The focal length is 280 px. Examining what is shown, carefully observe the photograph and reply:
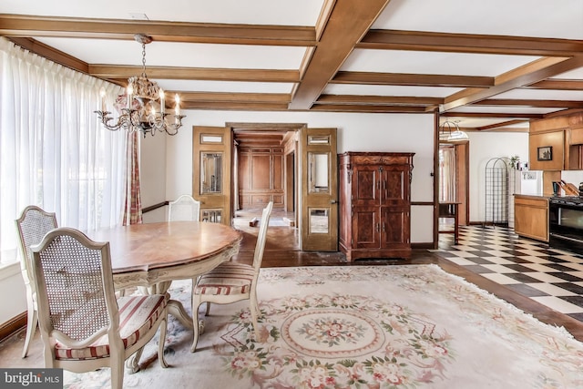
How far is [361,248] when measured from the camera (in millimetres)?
4270

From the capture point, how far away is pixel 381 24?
2.24 metres

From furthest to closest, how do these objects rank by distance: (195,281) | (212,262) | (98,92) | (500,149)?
(500,149) → (98,92) → (195,281) → (212,262)

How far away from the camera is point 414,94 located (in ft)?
14.1

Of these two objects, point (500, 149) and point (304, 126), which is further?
point (500, 149)

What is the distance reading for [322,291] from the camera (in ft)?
10.2

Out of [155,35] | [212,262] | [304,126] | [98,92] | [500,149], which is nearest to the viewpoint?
[212,262]

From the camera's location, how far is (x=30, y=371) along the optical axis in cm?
170

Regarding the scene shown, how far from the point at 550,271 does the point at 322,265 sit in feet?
9.74

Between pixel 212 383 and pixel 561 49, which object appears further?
pixel 561 49

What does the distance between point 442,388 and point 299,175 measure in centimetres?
363

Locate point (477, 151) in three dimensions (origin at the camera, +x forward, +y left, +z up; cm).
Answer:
(714, -469, 108)

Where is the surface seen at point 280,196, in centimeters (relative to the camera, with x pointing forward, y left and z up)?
(1060, 43, -7)

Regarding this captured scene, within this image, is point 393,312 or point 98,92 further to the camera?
point 98,92

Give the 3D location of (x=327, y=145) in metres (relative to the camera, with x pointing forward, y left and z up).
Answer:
(4.77, -0.60, 0.83)

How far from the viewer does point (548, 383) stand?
5.64ft

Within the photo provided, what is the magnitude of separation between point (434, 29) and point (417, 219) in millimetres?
3335

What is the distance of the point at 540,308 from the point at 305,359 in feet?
7.80

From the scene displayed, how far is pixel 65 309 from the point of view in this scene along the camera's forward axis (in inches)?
51.7

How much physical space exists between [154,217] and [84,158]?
5.29 ft

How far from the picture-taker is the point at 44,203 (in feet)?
8.30

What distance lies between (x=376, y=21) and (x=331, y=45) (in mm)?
384

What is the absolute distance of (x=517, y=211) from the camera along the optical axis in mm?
5691
